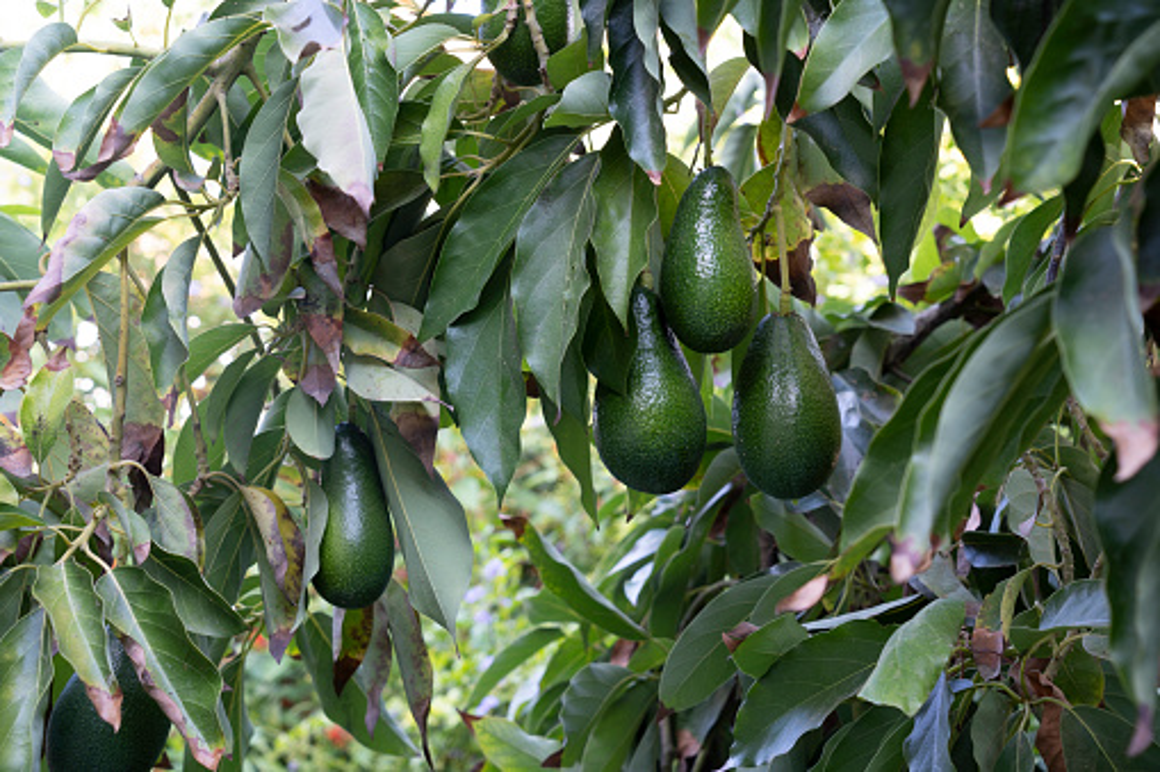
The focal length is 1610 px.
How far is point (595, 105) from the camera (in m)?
0.913
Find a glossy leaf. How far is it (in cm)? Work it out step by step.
Pixel: (554, 269)
Edges: (548, 397), (570, 165)
Apparent size = √((570 - 548)² + (397 - 165)²) = 233 px
Physical size ≈ 13.5 cm
Depth = focal length · physical size / apparent size = 1610 · 13.5 / 233 = 93.3 cm
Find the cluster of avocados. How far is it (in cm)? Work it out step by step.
Pixel: (716, 326)
Edges: (689, 185), (762, 490)
Apparent size = √((762 - 689)² + (490 - 185)²) = 314 px
Physical size ≈ 19.0 cm
Depth = focal length · physical size / apparent size = 1610 · 19.0 / 314 = 97.4 cm
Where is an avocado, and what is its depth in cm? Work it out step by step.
Pixel: (650, 408)
Edges: (648, 290), (652, 493)
Apparent size = √((652 - 648)² + (493 - 290)²) = 203 px
Physical size ≈ 12.3 cm
Depth = focal length · physical size / apparent size = 1610 · 12.3 / 203 = 97.6 cm
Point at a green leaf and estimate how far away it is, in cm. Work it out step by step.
Pixel: (1108, 342)
Edges: (1085, 231), (1131, 474)
Apparent size = √((1131 - 1085)² + (474 - 231)²) = 247 px
Physical size ≈ 9.5 cm
Depth = focal length · physical size / apparent size = 1610 · 9.5 / 247 = 61.9 cm
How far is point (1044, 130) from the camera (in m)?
0.633
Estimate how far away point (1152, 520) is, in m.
0.629
